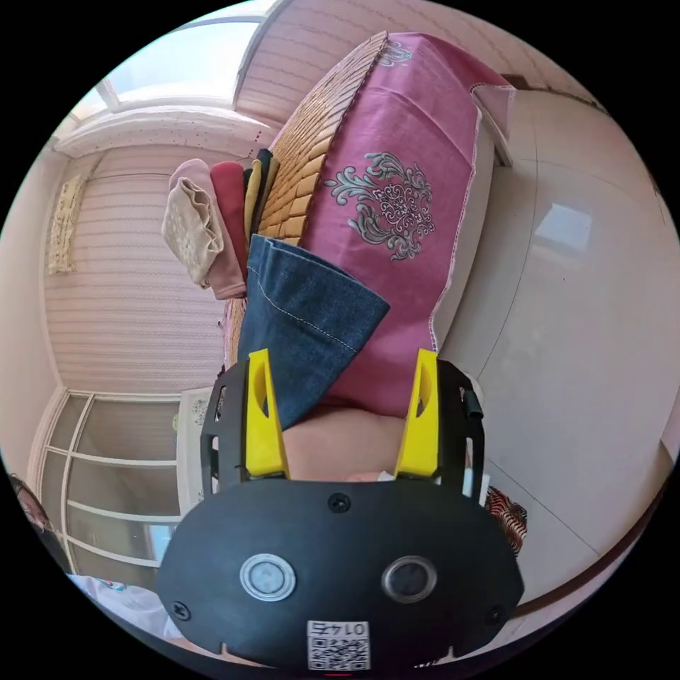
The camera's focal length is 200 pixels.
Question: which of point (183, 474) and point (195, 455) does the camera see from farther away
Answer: point (195, 455)

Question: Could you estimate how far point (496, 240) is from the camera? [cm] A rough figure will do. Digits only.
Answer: 42

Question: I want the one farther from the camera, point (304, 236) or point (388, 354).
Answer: point (388, 354)

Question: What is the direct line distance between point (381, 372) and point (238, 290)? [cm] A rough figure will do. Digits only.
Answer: 35

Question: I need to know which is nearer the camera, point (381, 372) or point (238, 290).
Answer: point (381, 372)

